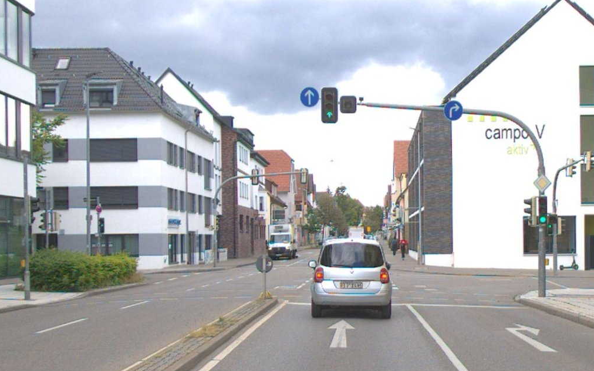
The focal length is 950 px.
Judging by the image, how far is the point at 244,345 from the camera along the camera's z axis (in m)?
13.7

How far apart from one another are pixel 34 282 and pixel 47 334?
53.9 feet

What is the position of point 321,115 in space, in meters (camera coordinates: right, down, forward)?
(0.75, -2.05, 29.16)

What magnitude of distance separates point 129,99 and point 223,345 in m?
46.8

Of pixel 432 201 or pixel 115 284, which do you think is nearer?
pixel 115 284

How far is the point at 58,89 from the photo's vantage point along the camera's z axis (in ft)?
195

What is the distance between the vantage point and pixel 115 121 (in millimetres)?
58829

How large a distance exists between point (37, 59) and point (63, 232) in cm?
1117

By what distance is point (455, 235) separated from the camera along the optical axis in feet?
190

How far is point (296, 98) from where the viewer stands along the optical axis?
96.9 ft

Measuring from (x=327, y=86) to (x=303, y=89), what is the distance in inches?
29.5

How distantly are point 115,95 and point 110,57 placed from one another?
15.9ft

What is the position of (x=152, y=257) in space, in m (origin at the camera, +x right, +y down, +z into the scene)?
(-8.69, 4.16, 58.26)

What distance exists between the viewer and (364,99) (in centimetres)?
2918

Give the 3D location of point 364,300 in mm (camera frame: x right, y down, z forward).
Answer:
(1327, 2162, 18471)

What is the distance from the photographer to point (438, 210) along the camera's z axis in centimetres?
5824

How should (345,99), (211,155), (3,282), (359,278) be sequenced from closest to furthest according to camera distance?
(359,278), (345,99), (3,282), (211,155)

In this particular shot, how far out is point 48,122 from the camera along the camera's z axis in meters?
58.6

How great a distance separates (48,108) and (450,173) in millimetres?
24493

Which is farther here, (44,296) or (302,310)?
(44,296)

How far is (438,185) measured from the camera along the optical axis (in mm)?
58299

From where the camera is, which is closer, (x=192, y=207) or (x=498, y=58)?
(x=498, y=58)

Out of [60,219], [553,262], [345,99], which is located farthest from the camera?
[553,262]
